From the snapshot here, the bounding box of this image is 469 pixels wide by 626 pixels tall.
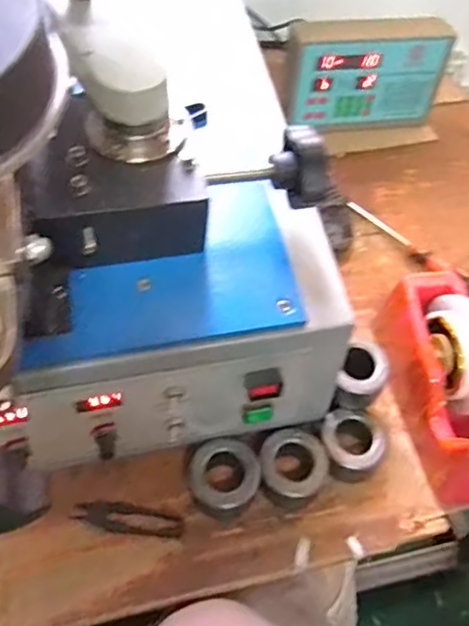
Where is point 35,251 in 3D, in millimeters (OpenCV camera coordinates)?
(-101, -32, 285)

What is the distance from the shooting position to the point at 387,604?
109.1 centimetres

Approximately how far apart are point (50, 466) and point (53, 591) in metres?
0.098

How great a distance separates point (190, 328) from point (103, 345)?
6.3 cm

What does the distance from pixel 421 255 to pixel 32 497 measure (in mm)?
545

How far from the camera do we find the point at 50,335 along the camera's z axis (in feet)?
1.306

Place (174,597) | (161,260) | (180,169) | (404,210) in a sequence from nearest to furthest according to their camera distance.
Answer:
1. (180,169)
2. (161,260)
3. (174,597)
4. (404,210)

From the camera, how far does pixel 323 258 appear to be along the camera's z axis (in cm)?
45.4

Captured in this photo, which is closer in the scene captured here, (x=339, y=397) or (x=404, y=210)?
(x=339, y=397)

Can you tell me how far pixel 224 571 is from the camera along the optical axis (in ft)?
1.654

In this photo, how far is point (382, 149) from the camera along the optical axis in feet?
2.679

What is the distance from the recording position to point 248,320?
0.425 metres

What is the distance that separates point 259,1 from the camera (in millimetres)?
928

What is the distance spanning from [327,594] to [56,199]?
0.626 meters

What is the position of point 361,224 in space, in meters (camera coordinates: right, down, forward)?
(0.166, -0.118, 0.735)

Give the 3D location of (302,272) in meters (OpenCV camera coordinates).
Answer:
(0.053, -0.033, 0.443)

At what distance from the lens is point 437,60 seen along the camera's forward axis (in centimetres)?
77.1

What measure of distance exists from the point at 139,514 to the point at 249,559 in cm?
10.3

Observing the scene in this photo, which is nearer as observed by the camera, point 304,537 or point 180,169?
point 180,169

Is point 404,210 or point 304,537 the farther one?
point 404,210

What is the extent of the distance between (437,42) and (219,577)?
27.82 inches

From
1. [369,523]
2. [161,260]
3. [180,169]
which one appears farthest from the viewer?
[369,523]

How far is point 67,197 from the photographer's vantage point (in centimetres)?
37.2
